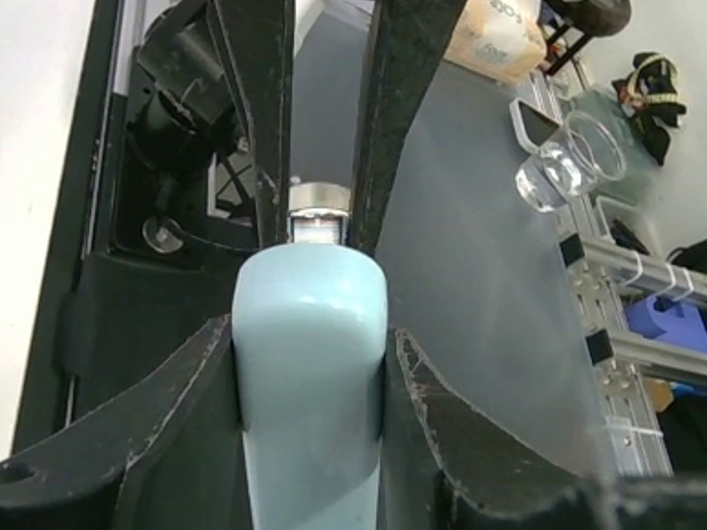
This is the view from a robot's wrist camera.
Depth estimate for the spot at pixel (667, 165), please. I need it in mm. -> 2506 millimetres.
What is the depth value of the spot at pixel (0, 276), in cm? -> 43.5 centimetres.
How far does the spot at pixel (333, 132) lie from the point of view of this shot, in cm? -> 68.4 centimetres.
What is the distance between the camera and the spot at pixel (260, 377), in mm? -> 109 millimetres.
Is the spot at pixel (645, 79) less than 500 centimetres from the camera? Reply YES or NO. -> YES.
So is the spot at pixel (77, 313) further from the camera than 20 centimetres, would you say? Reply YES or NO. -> YES.
